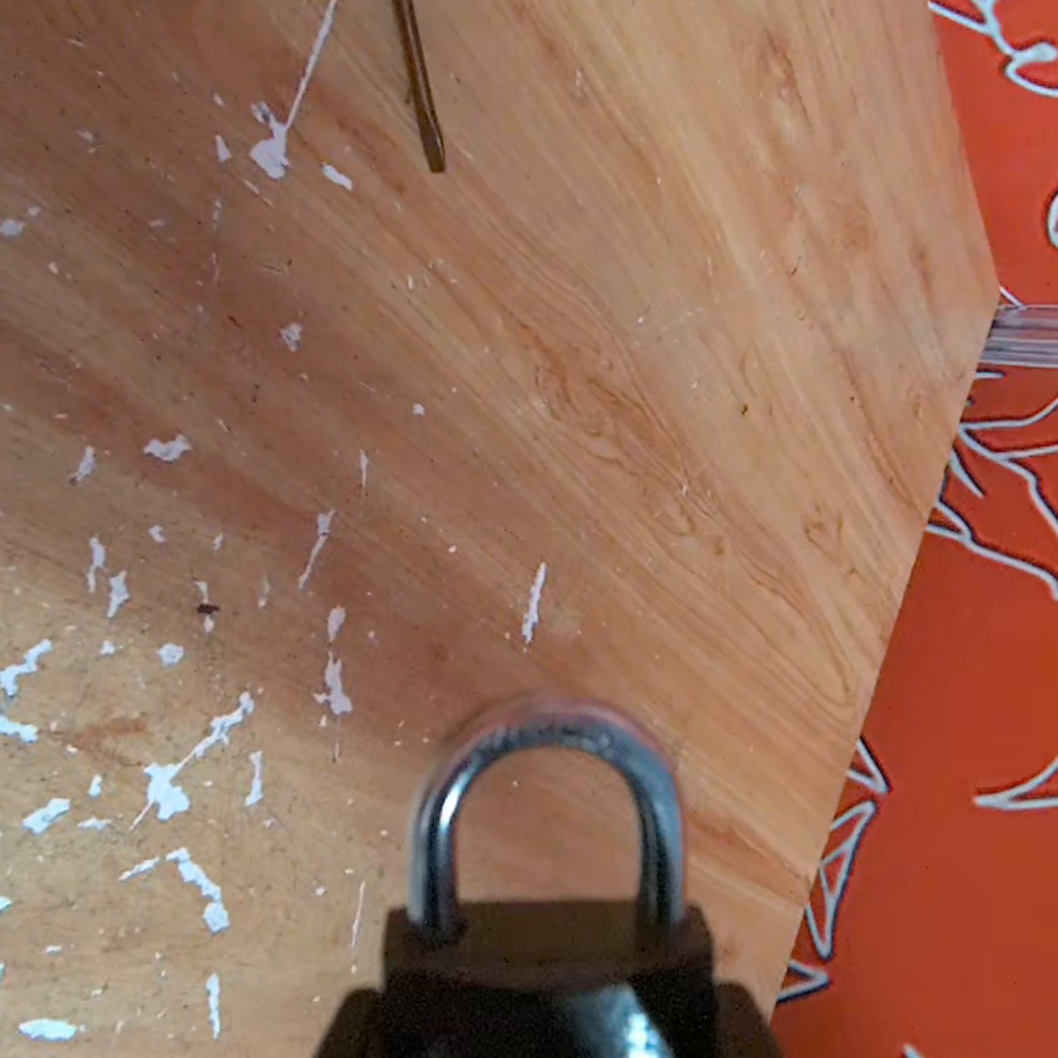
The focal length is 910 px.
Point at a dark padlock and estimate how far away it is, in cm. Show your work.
Position in the image: (547, 1005)
Endpoints: (384, 977), (712, 977)
Apparent size = 712 - 384 = 328 px
True size: about 3.1 cm
Depth = focal length * true size / apparent size = 910 * 3.1 / 328 = 8.6 cm
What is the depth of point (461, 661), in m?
0.321
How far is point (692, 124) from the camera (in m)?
0.377
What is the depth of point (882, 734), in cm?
70.9
